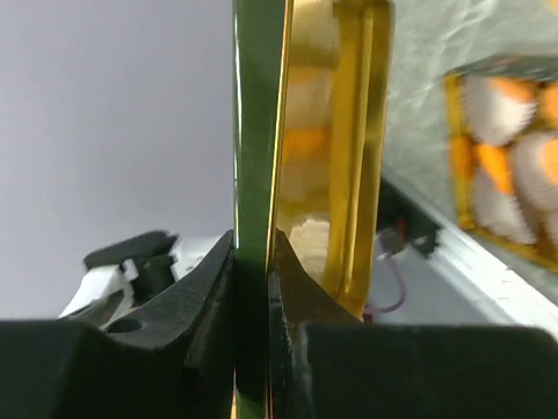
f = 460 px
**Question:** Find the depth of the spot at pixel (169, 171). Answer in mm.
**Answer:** approximately 822 millimeters

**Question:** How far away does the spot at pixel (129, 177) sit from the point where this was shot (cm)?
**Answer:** approximately 79.1 centimeters

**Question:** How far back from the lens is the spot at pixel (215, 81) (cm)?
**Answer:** approximately 76.5 centimeters

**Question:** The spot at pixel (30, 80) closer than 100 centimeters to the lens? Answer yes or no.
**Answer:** yes

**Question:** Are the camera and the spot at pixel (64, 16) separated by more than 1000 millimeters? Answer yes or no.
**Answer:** no

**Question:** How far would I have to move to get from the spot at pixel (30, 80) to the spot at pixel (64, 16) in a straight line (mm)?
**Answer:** approximately 105 millimeters

